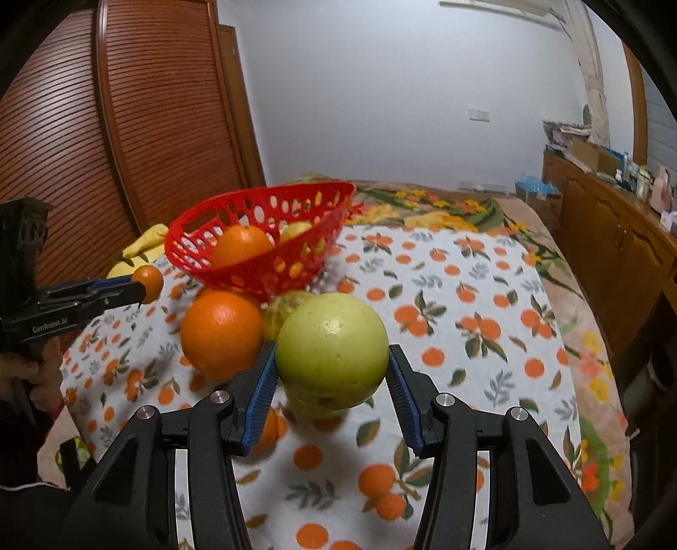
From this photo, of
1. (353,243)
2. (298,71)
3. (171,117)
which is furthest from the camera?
(298,71)

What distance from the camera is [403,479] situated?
132 mm

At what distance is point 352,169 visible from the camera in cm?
212.7

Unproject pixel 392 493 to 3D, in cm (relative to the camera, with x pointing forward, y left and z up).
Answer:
(12.5, -4.0, -13.9)

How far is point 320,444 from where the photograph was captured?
16.4 cm

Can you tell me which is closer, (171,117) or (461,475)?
(461,475)

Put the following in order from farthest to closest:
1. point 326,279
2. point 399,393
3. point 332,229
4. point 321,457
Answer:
point 326,279
point 332,229
point 321,457
point 399,393

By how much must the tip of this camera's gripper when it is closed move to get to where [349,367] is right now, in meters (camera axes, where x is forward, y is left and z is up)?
(-0.032, -0.006, 0.003)

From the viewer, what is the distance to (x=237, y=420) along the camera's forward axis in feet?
0.23

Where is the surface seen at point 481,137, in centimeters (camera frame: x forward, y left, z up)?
(156.5, -117.0, 111.5)

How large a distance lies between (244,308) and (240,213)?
25.2 centimetres

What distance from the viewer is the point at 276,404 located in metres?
0.20

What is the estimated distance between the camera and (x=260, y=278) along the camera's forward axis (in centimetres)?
23.2

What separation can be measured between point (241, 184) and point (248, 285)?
1.30 m

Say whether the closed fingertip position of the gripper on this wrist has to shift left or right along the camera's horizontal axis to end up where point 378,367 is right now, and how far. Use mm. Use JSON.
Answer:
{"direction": "right", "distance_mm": 19}

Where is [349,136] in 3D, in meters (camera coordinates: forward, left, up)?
(1.934, -0.152, 1.203)

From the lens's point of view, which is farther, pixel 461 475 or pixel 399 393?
pixel 399 393

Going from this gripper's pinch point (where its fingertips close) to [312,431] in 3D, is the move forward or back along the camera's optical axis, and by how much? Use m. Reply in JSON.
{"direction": "forward", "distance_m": 0.044}

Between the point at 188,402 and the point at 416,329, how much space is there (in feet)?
0.76

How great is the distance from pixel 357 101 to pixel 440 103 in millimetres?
658

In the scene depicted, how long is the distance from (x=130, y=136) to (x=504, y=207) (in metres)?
1.67

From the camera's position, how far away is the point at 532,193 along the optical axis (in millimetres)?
1269

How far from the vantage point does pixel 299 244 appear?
0.720ft

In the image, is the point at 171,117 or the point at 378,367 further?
the point at 171,117

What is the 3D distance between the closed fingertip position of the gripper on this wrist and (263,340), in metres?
0.11

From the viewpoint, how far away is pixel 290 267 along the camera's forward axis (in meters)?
0.23

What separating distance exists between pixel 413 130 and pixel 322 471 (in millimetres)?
2166
